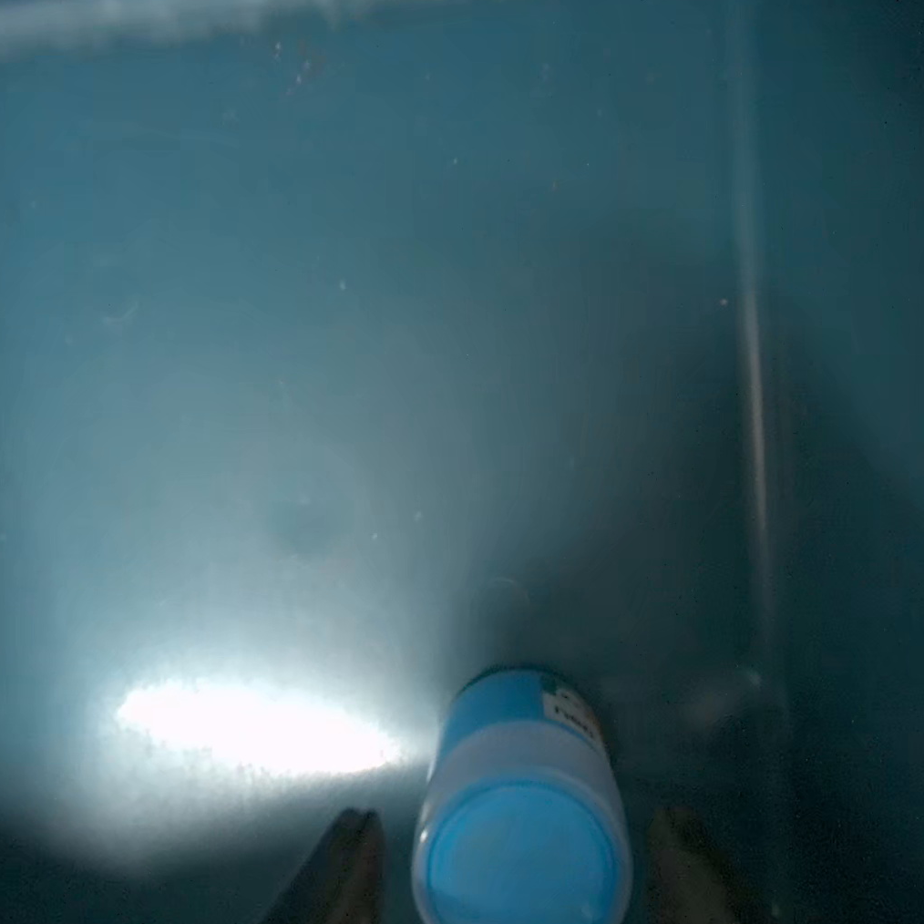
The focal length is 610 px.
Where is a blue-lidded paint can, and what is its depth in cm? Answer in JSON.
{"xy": [521, 870], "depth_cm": 9.0}
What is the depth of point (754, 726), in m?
0.12
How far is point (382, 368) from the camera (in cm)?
11.5
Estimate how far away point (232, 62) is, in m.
0.11
